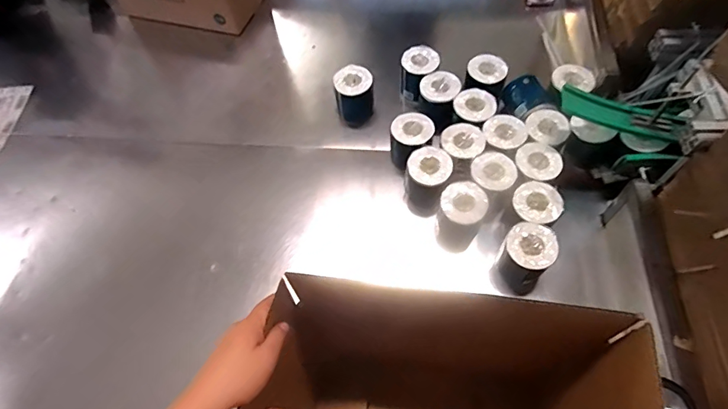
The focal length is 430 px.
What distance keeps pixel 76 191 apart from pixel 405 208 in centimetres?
80.9

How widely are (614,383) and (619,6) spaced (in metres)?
0.785

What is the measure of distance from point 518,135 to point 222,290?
28.37 inches

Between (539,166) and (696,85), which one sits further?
(539,166)

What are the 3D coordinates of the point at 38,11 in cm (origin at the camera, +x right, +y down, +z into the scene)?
(-101.0, -59.9, 134.3)

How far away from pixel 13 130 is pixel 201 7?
58.3 cm

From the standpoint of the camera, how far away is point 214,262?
96.8 cm

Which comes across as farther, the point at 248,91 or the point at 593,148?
the point at 248,91

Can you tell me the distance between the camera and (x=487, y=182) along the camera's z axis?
86.8cm

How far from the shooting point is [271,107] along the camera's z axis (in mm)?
1148

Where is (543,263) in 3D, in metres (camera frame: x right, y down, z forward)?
(0.326, 0.108, 0.789)

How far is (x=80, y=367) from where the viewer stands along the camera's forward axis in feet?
2.855

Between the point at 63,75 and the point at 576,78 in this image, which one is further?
the point at 63,75

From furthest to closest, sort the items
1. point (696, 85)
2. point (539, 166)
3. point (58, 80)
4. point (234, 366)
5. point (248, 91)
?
point (58, 80), point (248, 91), point (539, 166), point (696, 85), point (234, 366)

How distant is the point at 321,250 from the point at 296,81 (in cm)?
49.0

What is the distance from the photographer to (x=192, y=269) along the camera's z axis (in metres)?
0.964

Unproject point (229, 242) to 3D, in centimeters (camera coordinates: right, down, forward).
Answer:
(-30.5, 8.6, 98.1)

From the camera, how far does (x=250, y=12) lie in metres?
1.265

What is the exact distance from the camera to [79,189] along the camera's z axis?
107.0 cm

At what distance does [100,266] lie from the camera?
0.985 m

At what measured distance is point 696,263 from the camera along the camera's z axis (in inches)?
26.48

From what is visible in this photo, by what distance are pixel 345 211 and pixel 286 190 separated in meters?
0.144

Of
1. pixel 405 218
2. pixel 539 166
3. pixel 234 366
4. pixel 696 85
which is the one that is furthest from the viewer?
pixel 405 218
